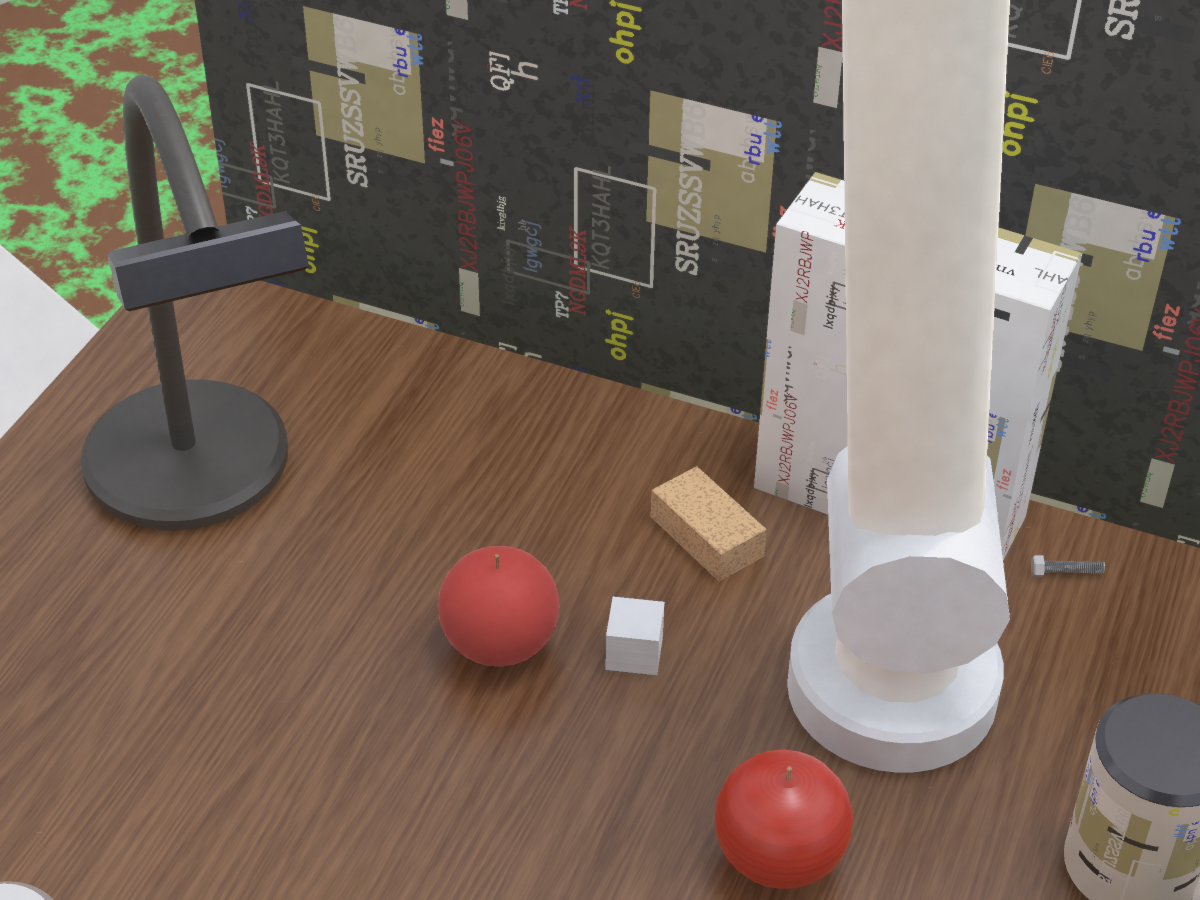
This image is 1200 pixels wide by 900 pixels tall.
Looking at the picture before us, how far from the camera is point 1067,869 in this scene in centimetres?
114.8

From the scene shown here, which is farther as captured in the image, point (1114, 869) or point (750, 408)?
point (750, 408)

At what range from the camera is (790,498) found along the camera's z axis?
1.358m

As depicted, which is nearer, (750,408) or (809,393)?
(809,393)

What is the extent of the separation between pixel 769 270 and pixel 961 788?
419mm

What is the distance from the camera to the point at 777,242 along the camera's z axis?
1.226 m

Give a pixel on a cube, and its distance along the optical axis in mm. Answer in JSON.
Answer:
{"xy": [634, 635], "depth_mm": 1234}

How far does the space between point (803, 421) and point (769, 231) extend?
17.9 centimetres

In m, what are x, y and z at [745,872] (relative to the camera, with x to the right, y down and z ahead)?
(0.078, 0.227, 1.121)

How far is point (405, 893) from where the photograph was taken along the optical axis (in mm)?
1140

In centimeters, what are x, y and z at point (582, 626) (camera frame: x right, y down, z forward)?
(-1.1, 10.8, 128.1)

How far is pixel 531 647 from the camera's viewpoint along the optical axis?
4.028 ft

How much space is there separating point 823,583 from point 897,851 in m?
0.204

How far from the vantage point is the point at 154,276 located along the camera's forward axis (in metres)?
0.984

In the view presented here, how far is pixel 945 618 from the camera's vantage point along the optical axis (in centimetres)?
112.1

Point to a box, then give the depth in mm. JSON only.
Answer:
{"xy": [708, 523], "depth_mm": 1309}

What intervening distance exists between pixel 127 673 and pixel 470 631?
0.212 m

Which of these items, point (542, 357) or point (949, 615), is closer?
point (949, 615)

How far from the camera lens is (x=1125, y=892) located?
1.113m
